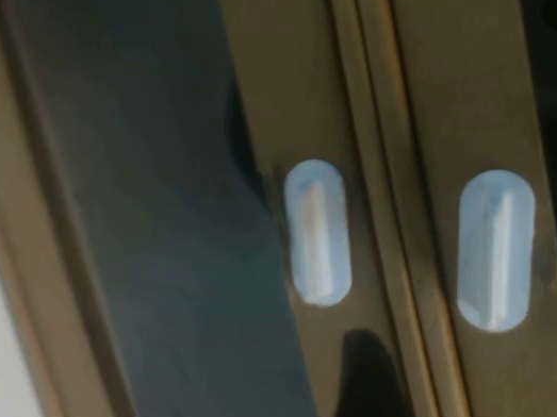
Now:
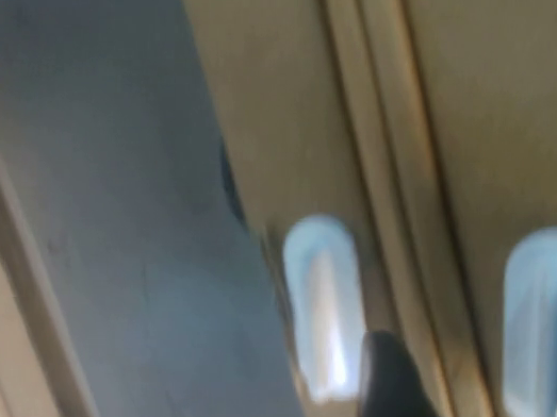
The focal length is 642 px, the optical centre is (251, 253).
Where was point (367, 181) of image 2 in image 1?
[355, 127]
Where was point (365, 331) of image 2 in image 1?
[348, 251]
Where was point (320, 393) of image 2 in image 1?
[309, 301]
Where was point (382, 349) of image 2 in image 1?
on the gripper
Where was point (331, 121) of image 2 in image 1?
[328, 78]
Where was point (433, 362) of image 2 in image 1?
[401, 276]
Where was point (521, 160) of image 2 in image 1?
[473, 110]
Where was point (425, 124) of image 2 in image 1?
[401, 81]
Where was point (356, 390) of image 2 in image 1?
[339, 300]
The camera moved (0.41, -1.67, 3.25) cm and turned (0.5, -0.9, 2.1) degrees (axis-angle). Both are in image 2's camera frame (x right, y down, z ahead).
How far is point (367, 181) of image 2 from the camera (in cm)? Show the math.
Match in image 1: (355, 127)
Lens distortion: small
Without the rotation = (355, 127) rotated by (-0.5, 0.9, -2.1) degrees = (361, 129)
Parallax in y = 129 − 181 = -52 px
Pixels from centre = 129 − 253 = -124 px
Depth = (focal length × move down − pixels from centre × move ahead) / parallax = (642 × (-1.67) − (-124) × 3.25) / (-52) = (-1072.14 − (-403)) / (-52) = -669.14 / (-52) = 12.9 cm
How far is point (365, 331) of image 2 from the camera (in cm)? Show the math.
Match in image 1: (348, 251)
Lens distortion: small
Without the rotation = (348, 251) rotated by (-0.5, 0.9, -2.1) degrees = (358, 253)
Parallax in y = 253 − 331 = -78 px
Pixels from centre = 253 − 253 = 0 px
Depth = (focal length × move down − pixels from centre × move ahead) / parallax = (642 × (-1.67) − 0 × 3.25) / (-78) = (-1072.14 − 0) / (-78) = -1072.14 / (-78) = 13.7 cm
